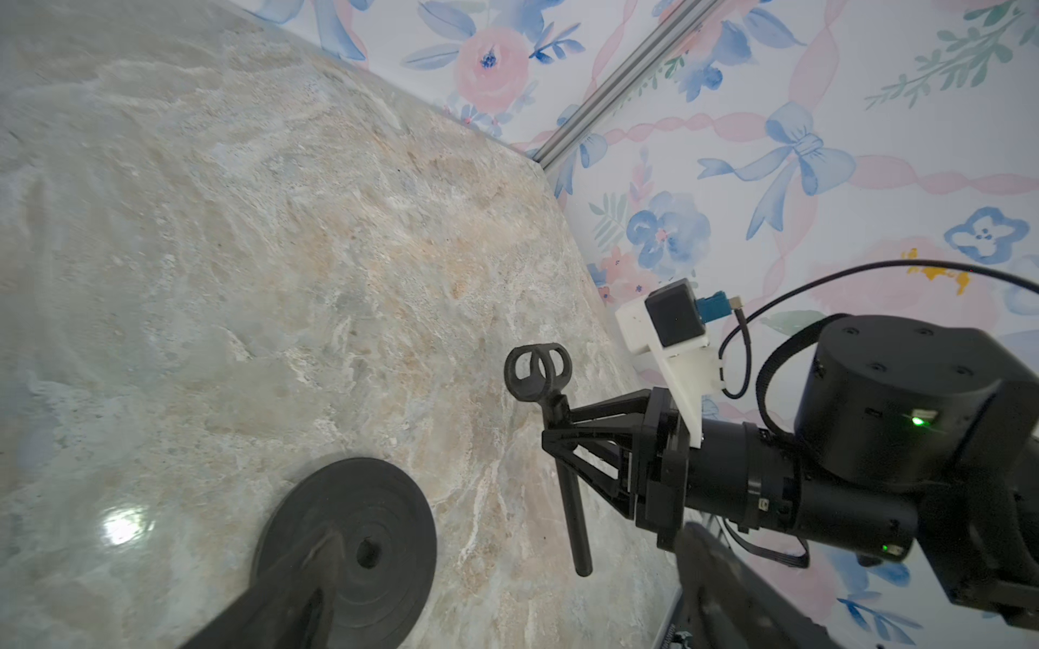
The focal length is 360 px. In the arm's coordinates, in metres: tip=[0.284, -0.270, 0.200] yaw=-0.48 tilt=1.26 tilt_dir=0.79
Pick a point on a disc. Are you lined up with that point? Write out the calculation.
Disc: pixel (359, 494)
Going straight down, the gripper lands at: (284, 589)
Gap right in the image ≈ 0.021 m
Gap up in the image ≈ 0.048 m
Image right, in the arm's axes = (cos(yaw), sin(yaw)) = (cos(-0.48), sin(-0.48)) = (0.887, -0.462)
Image up, in the arm's axes = (-sin(yaw), cos(yaw)) = (0.462, 0.887)
Move = gap right × image right + gap up × image up = 0.021 × (0.887, -0.462) + 0.048 × (0.462, 0.887) = (0.041, 0.033) m
New position = tip + move = (0.284, -0.270) + (0.041, 0.033) = (0.325, -0.237) m
Length of the move = √(0.041² + 0.033²) = 0.053 m
Lined up (within 0.02 m)? 0.053 ≥ 0.02, so no
